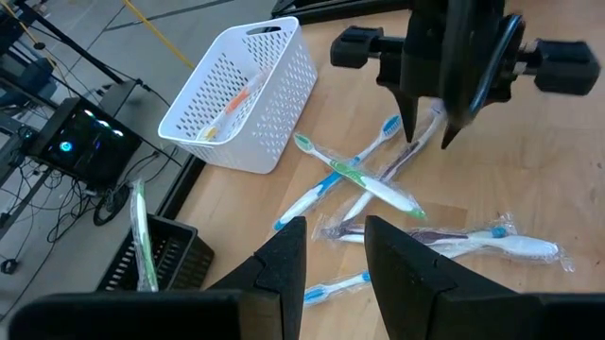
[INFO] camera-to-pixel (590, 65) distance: 19 cm
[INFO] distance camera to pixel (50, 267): 202 cm
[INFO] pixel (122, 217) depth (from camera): 192 cm
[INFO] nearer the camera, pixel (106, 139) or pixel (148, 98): pixel (106, 139)
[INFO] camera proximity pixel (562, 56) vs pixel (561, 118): pixel (562, 56)
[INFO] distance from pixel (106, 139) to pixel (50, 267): 93 cm
